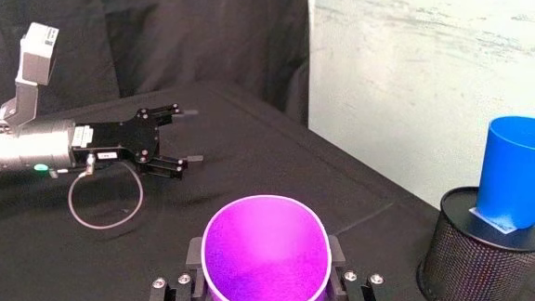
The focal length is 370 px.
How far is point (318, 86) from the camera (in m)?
1.071
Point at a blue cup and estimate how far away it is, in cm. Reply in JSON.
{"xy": [507, 186], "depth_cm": 29.3}
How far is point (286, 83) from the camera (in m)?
1.047
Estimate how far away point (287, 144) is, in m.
0.636
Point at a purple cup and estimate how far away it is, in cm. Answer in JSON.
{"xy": [266, 251], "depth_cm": 17.4}
